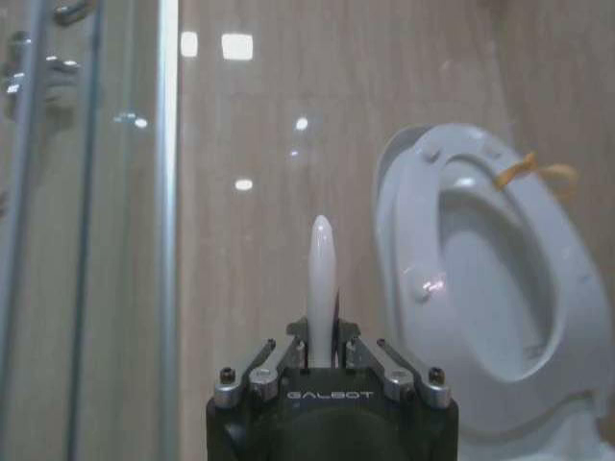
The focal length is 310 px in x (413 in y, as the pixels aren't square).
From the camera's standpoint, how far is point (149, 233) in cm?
69.2

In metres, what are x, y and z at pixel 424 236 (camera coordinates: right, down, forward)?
(0.168, 0.005, 0.463)

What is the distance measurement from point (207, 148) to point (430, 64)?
0.72 m

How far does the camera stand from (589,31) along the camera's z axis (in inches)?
31.74

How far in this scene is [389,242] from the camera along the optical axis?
1.497 ft

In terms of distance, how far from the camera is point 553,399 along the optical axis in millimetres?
501

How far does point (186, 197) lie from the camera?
2.391 ft

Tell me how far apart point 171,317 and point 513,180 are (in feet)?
2.30

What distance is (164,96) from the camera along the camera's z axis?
2.558 feet

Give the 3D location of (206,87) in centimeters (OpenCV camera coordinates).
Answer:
(-28.0, -28.8, 82.2)

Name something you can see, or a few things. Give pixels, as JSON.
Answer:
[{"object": "raised toilet lid", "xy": [500, 288]}]

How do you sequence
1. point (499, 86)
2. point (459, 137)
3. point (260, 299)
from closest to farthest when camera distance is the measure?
point (459, 137), point (260, 299), point (499, 86)

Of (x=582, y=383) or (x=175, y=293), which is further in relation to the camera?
(x=175, y=293)

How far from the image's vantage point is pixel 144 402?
23.66 inches

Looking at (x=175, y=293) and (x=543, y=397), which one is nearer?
(x=543, y=397)

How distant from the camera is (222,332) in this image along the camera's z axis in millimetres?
663

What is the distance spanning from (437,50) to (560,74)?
344 mm

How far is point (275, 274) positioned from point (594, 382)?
604 millimetres
